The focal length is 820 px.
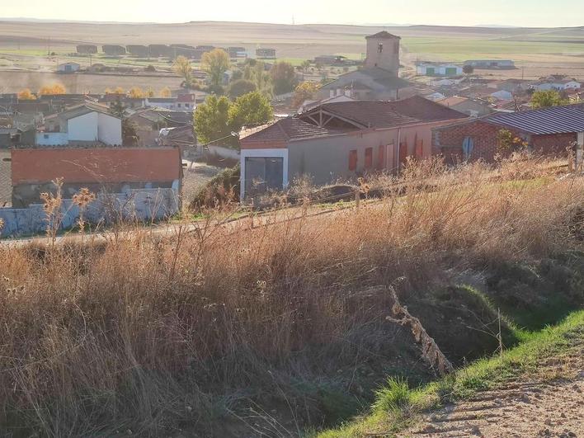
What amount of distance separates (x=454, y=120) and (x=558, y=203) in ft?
97.4

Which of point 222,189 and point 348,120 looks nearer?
point 222,189

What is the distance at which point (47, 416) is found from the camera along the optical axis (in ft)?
17.0

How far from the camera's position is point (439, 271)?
7754 millimetres

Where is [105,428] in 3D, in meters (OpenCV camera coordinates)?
(-1.17, 1.32, 5.19)

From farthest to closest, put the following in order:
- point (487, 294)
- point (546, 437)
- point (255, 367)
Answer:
point (487, 294) → point (255, 367) → point (546, 437)

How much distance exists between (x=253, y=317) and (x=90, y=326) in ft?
4.02

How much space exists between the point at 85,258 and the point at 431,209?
3.68m

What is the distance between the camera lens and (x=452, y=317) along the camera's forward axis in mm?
7117

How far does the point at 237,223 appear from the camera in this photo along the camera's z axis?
745cm

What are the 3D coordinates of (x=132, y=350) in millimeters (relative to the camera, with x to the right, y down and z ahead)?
(-1087, 899, 5617)

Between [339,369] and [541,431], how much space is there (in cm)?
169

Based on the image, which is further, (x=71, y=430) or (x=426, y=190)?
(x=426, y=190)

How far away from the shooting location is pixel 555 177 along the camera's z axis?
442 inches

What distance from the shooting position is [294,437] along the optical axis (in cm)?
522

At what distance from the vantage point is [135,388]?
545 cm

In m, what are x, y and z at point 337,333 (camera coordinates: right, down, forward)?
(0.36, 0.90, 6.45)

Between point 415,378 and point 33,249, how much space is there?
3204 millimetres

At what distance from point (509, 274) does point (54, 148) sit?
2618 centimetres

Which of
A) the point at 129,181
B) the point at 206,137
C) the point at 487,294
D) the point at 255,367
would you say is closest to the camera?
the point at 255,367

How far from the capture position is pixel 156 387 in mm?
5480

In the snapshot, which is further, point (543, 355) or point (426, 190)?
point (426, 190)

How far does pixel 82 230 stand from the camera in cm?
616
